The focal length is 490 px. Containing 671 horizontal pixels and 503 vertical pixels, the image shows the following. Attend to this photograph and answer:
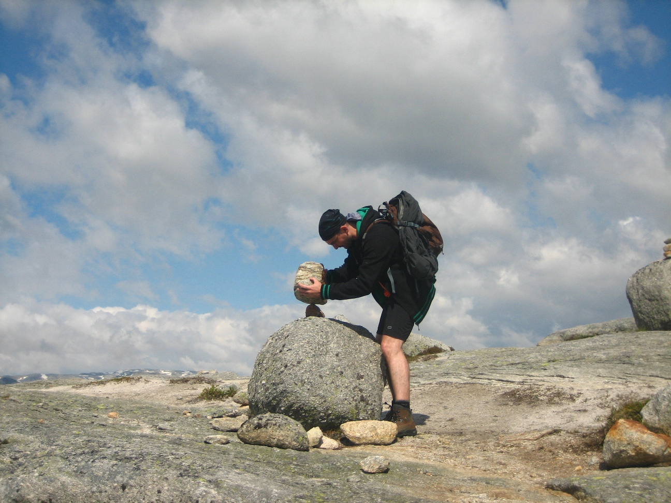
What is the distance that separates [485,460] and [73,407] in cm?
643

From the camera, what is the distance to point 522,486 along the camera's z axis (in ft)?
17.2

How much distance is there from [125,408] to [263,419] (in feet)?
11.0

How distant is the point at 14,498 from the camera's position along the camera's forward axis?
4434 millimetres

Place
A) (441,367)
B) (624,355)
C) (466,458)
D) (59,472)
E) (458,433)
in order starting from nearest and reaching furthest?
1. (59,472)
2. (466,458)
3. (458,433)
4. (624,355)
5. (441,367)

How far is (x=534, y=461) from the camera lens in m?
6.45

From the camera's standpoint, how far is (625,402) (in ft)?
27.1

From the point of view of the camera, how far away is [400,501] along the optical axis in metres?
4.52

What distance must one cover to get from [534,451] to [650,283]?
13189 millimetres

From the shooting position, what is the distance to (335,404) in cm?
705

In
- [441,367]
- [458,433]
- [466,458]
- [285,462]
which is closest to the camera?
[285,462]

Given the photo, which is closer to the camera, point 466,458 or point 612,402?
point 466,458

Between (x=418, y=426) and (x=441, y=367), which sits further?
(x=441, y=367)

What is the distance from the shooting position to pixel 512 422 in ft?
28.0

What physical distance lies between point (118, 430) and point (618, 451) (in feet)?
20.3

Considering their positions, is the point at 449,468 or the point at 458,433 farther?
the point at 458,433

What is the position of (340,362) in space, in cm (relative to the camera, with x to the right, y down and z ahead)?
(8, 165, 730)

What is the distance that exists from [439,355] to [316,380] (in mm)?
13227

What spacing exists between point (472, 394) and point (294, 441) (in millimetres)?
5909

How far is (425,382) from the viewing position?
12.6 meters

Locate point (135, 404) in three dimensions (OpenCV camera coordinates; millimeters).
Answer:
(-3807, 2911, 9375)

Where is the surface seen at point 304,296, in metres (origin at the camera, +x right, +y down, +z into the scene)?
(-0.49, 0.71, 7.84)

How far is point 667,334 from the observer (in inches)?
559
